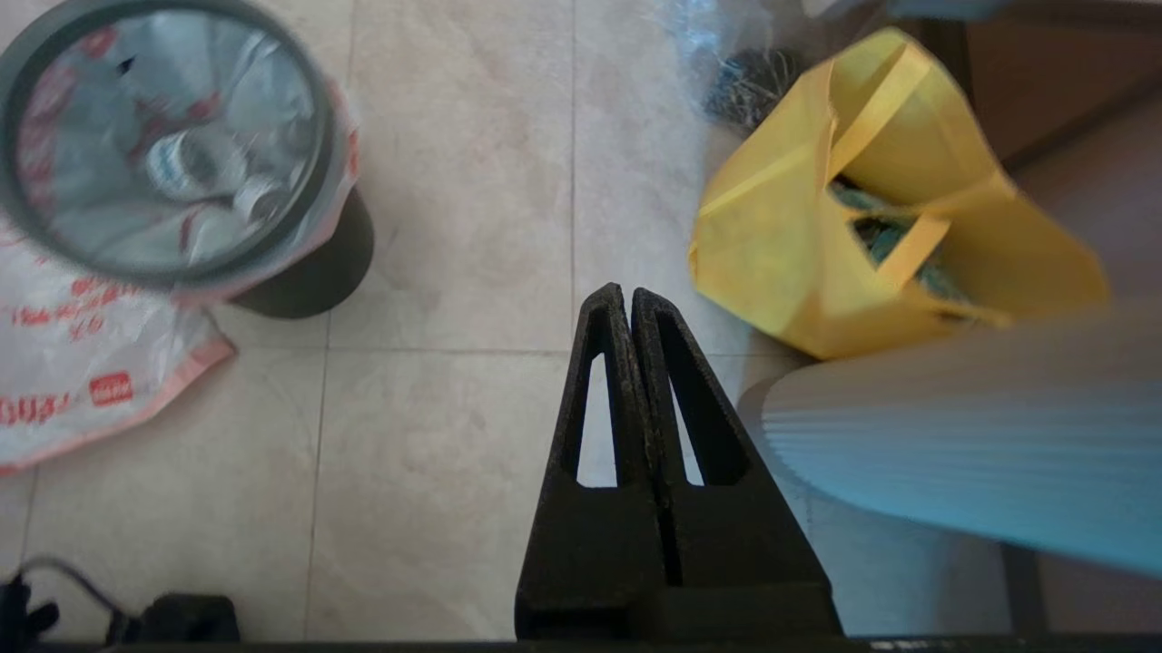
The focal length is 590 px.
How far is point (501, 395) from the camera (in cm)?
74.7
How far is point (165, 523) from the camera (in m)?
0.671
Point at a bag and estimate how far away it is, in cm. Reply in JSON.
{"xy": [873, 123], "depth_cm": 51.8}
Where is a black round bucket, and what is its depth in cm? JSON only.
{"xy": [304, 291], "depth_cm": 65.2}
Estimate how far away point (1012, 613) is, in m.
0.761
